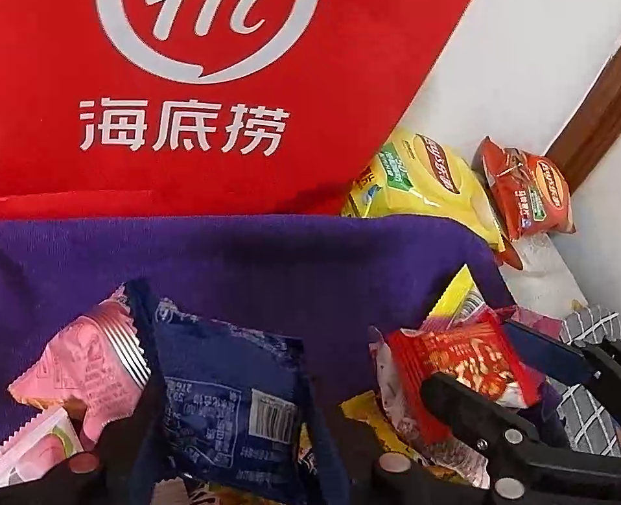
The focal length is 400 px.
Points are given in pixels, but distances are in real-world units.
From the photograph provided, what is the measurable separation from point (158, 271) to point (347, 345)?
11.6 centimetres

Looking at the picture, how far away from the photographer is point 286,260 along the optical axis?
24.4 cm

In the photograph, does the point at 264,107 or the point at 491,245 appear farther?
the point at 491,245

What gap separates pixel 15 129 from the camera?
129mm

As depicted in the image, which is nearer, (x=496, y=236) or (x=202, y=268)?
(x=202, y=268)

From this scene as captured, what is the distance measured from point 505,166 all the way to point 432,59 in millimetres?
309

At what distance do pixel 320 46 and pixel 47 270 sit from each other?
6.61 inches

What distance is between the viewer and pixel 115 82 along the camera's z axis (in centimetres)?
13.6

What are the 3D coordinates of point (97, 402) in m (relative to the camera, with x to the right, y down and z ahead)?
(-0.076, 0.054, 0.122)

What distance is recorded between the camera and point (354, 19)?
151 mm

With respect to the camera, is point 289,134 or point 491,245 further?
point 491,245

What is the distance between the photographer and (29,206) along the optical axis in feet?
0.524

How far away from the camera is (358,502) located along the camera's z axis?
2.66 inches

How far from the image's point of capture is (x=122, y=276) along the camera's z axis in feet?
0.630

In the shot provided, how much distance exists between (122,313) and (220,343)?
0.059 meters

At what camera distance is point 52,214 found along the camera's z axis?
16.8cm

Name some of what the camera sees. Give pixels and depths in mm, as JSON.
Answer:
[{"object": "tall red paper bag", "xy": [206, 31], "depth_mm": 134}, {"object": "purple cloth", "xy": [245, 258], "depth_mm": 229}, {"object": "dark blue packet", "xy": [225, 387], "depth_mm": 92}]

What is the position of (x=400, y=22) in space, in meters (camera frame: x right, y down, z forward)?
(0.045, -0.104, 0.157)
